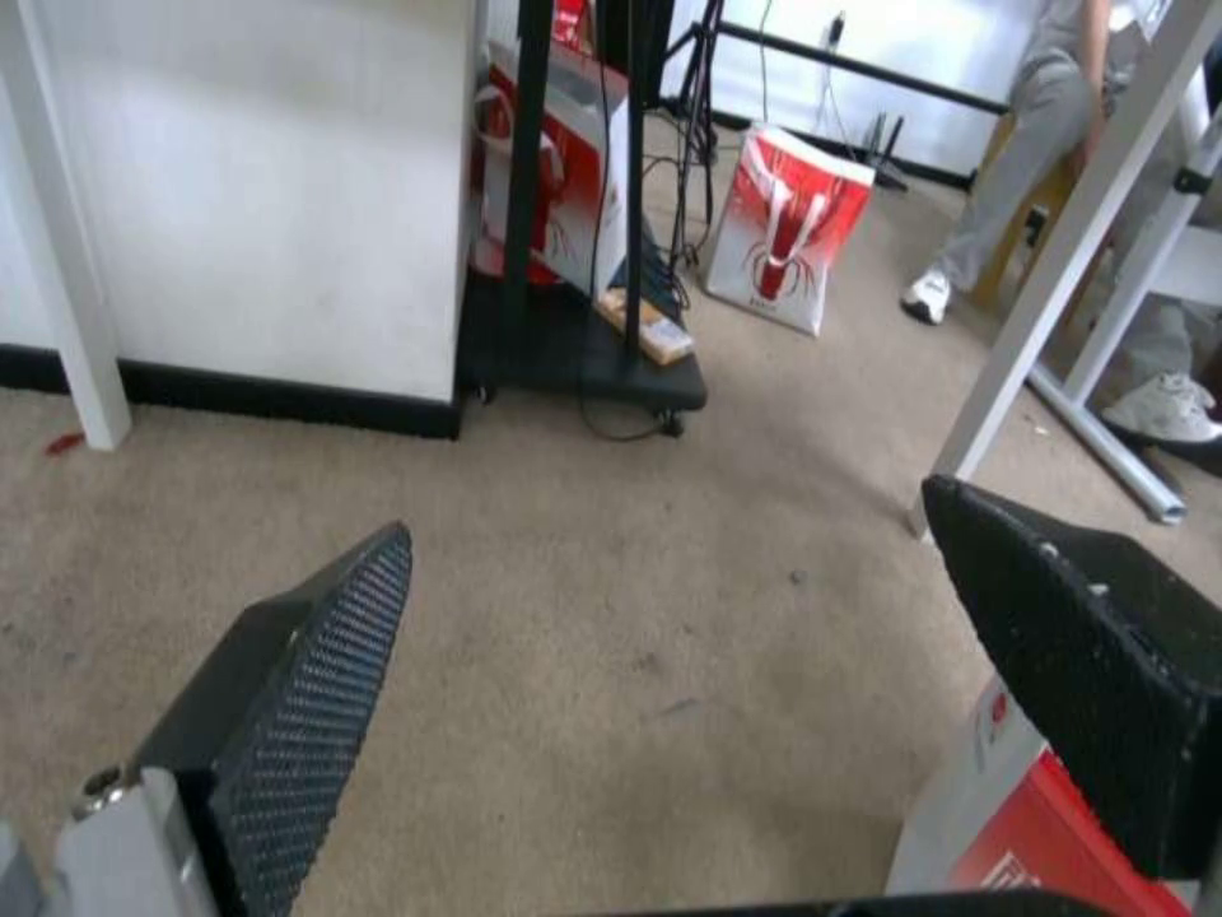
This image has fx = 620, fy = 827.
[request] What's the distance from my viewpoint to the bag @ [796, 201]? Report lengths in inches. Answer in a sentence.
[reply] The range from the camera to the bag @ [796, 201] is 54.2 in.
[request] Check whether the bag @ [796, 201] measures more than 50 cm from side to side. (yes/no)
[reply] no
